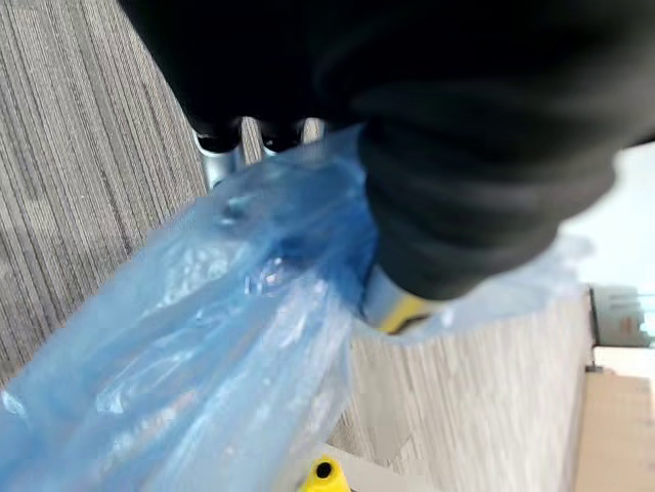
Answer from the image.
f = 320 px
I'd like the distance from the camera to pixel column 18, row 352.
16.8 inches.
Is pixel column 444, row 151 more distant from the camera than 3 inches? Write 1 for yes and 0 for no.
0
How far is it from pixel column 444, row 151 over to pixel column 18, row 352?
23.3 inches.
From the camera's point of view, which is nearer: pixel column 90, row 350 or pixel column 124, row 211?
Pixel column 90, row 350.
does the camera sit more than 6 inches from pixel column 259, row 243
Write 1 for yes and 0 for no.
0
